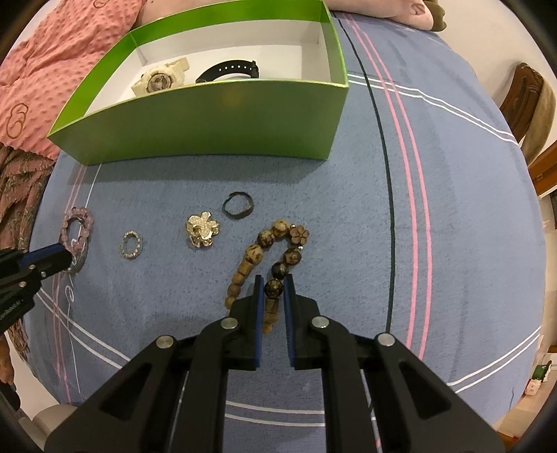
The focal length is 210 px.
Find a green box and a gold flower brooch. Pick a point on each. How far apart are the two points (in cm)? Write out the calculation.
Green box: pixel (216, 115), depth: about 11.5 cm
Gold flower brooch: pixel (202, 228), depth: about 13.2 cm
Gap across the image: about 7.1 cm
Depth gap = 13.2 - 11.5 = 1.7 cm
Total distance = sqrt(gap across the image^2 + depth gap^2) = sqrt(7.1^2 + 1.7^2) = 7.3 cm
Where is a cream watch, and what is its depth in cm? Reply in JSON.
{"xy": [158, 78], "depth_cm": 15.9}
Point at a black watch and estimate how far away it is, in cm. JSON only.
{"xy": [230, 67], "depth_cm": 17.3}
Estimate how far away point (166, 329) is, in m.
0.13
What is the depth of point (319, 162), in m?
0.16
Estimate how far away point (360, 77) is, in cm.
18.7
